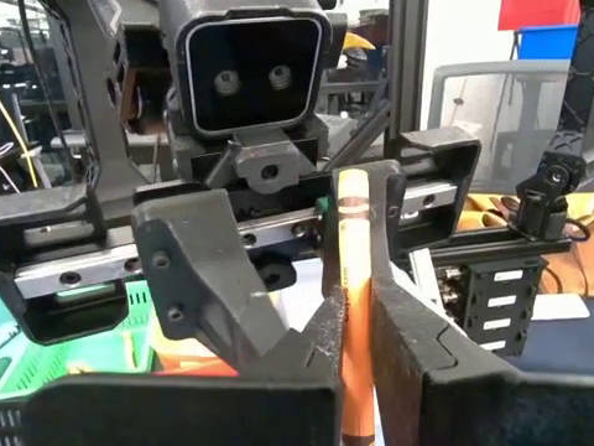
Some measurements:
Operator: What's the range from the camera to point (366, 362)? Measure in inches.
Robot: ~3.6 inches
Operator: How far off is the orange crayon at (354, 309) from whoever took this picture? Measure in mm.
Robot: ~94 millimetres
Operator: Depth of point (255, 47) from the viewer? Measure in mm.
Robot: ~129 millimetres
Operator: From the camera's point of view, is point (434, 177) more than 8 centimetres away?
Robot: Yes
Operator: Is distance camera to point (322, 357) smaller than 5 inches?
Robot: Yes
